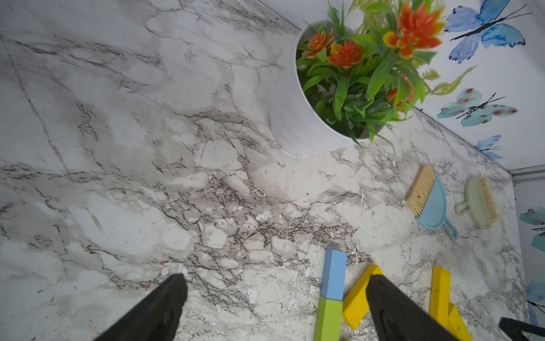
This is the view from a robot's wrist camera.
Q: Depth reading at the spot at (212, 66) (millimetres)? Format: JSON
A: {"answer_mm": 272}
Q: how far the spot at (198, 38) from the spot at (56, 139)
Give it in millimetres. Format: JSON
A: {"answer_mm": 202}
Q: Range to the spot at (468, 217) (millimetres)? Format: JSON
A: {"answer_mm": 464}
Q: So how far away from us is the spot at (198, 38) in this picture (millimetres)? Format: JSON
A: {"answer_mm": 271}
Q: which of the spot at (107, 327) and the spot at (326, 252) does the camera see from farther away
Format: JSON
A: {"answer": "spot at (326, 252)"}
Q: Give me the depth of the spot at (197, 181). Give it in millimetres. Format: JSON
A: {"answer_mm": 238}
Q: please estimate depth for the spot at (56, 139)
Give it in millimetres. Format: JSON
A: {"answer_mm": 193}
